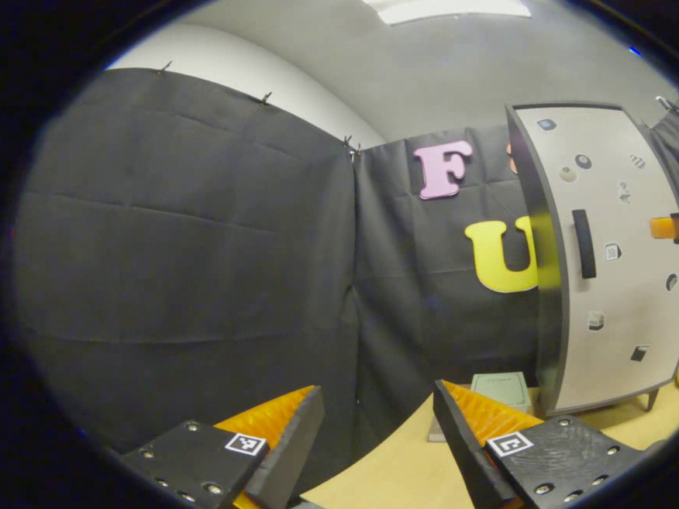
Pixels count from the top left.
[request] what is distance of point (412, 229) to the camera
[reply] 1049 millimetres.
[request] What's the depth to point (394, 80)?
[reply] 1783 millimetres.
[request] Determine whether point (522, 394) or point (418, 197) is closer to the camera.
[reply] Point (522, 394).
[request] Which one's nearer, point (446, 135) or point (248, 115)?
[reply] Point (248, 115).
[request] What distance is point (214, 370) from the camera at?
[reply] 574 millimetres.
